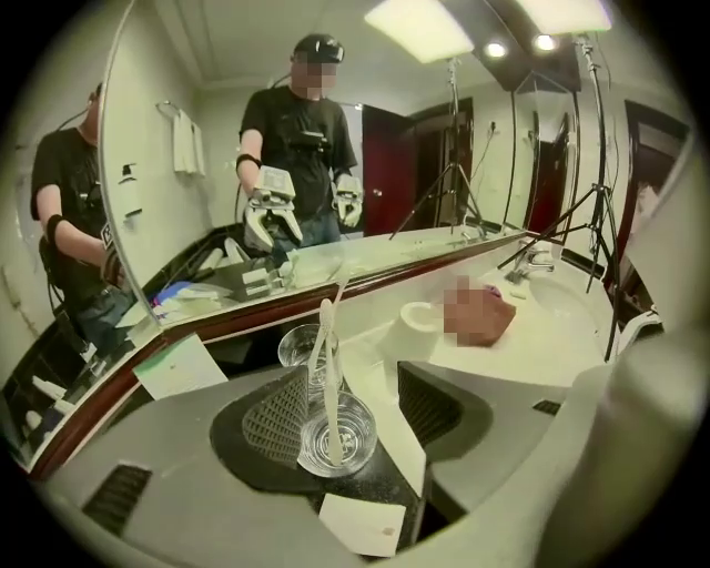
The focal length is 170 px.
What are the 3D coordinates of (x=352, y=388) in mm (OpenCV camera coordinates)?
(2, 169, 235)

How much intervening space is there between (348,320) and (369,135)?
1768 millimetres

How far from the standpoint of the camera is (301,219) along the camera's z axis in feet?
2.560

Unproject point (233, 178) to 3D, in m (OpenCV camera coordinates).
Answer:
(-0.966, -0.849, 1.082)

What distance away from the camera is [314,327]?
0.786ft

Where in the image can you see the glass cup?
(338, 442)

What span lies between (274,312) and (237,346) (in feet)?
0.271

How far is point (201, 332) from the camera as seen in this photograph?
17.6 cm

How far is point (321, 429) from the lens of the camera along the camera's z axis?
166mm

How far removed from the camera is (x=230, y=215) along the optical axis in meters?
1.201

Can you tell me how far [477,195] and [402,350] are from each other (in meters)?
1.564

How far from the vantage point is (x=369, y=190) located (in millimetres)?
1527

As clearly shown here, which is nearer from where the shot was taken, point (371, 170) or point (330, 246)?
point (330, 246)

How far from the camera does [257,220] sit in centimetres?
29.2

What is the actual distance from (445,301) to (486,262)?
296mm

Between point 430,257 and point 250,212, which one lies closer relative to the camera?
point 250,212

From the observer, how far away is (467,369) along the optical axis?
24.5cm

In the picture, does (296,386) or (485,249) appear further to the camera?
(485,249)
